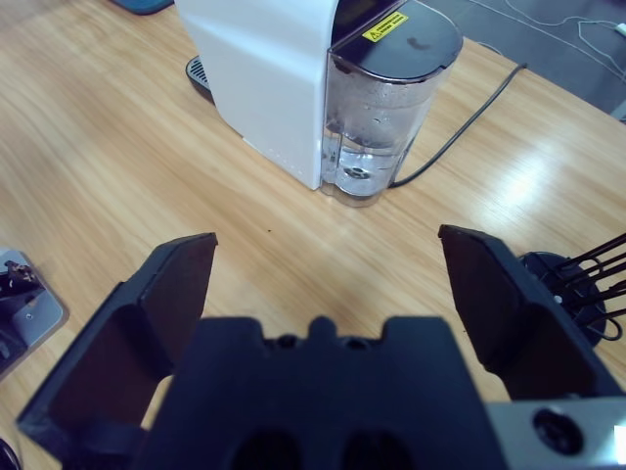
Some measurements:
**Question:** What is the depth value of the spot at pixel x=89, y=283? Use m. A rough figure will do. Leave out the unit.
**Answer:** 0.30

**Question:** Distance of the spot at pixel x=273, y=19 from the lens? Use m. A rough figure will do. Leave out the unit.
**Answer:** 0.21

**Question:** Guess how far the spot at pixel x=189, y=135 is from the lens. Use m. A rough figure will do. Leave out the unit.
**Answer:** 0.38

**Question:** From the camera's point of view, which is nearer: the spot at pixel x=483, y=254 or the spot at pixel x=600, y=48?
**Answer:** spot at pixel x=483, y=254

**Question:** Guess how far the spot at pixel x=197, y=227 is from the lens. Use m. A rough figure will do. Leave out the unit.
**Answer:** 0.33

**Question:** what is distance between the spot at pixel x=89, y=283 and the spot at pixel x=600, y=48
Use m. A rough figure will do. Leave out the unit.
**Answer:** 2.91

